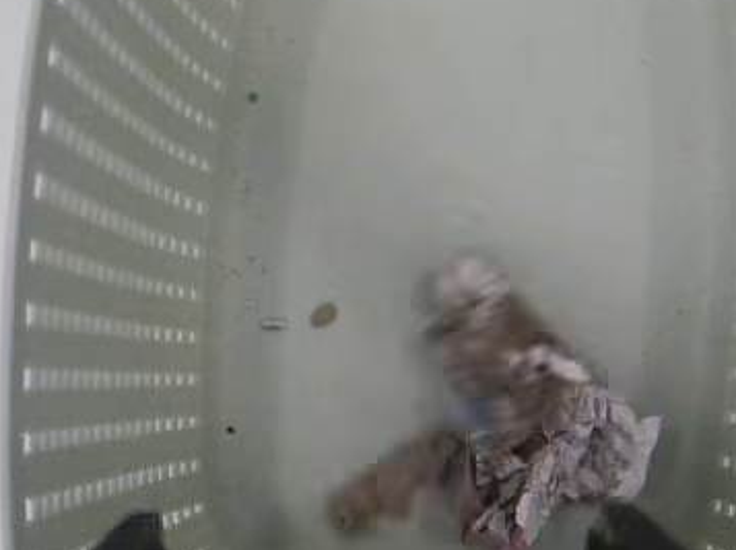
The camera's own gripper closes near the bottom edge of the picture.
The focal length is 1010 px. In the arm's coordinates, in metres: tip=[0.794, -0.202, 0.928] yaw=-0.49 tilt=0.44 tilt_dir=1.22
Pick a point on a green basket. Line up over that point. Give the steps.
Green basket: at (132, 283)
Where the gripper would land: (395, 431)
Error right in the picture ≈ -0.056 m
Error up in the picture ≈ 0.036 m
Picture right, in the arm's axes = (cos(yaw), sin(yaw)) = (cos(-0.49), sin(-0.49)) = (0.882, -0.471)
Picture up, in the arm's axes = (-sin(yaw), cos(yaw)) = (0.471, 0.882)
Move = error right × picture right + error up × picture up = -0.056 × (0.882, -0.471) + 0.036 × (0.471, 0.882) = (-0.032, 0.058) m
New position = tip + move = (0.794, -0.202) + (-0.032, 0.058) = (0.762, -0.144) m
Distance to move = √((-0.032)² + 0.058²) = 0.066 m
Already lined up (within 0.02 m)? 0.066 ≥ 0.02, so no
